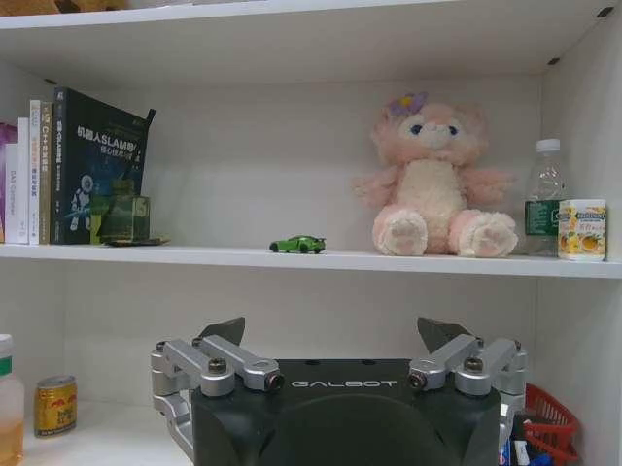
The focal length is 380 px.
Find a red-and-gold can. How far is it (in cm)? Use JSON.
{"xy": [54, 405], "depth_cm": 67.0}
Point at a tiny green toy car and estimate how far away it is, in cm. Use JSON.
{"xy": [296, 245], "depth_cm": 52.0}
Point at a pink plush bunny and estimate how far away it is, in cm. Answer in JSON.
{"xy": [431, 179], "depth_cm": 58.2}
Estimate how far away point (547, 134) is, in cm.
65.0
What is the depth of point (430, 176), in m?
0.585
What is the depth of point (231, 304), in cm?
76.8
